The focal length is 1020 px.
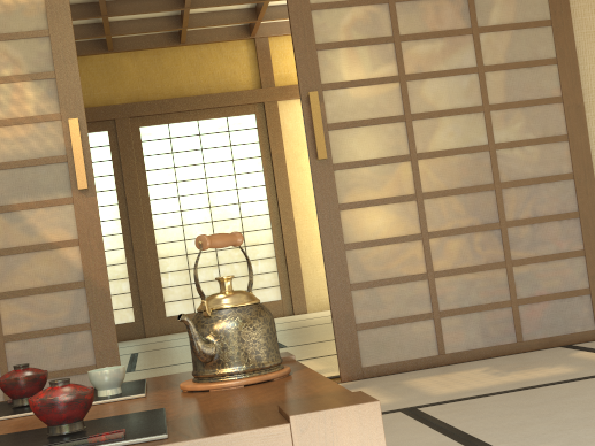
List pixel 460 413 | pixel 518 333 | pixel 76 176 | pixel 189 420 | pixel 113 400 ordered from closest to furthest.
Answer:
1. pixel 189 420
2. pixel 113 400
3. pixel 460 413
4. pixel 76 176
5. pixel 518 333

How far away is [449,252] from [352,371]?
0.70 metres

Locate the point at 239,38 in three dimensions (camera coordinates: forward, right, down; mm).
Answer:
(10549, -586, -1893)

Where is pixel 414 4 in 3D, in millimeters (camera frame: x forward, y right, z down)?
(4646, 535, -996)

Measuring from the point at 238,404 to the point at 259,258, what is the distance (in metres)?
8.87

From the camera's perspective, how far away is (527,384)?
363 centimetres

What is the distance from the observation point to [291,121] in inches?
419

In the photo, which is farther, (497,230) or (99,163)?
(99,163)

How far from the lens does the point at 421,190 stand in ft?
15.1

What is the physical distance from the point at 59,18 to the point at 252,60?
20.7 ft

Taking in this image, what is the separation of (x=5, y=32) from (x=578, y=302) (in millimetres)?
2810

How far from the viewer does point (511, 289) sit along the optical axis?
463 cm

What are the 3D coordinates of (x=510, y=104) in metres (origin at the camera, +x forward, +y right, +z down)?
(4.68, 0.98, -0.55)

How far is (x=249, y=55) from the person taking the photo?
1062 centimetres

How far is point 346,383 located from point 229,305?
2.53 meters

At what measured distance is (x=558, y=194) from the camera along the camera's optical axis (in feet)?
15.4

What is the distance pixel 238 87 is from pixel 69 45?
6229 millimetres

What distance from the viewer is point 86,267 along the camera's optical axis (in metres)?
4.37

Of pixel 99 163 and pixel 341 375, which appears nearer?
pixel 341 375

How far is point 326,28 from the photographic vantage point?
180 inches

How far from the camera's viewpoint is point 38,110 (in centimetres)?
439

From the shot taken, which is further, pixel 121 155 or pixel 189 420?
pixel 121 155

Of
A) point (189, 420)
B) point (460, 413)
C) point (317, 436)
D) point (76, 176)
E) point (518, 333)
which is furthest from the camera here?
point (518, 333)
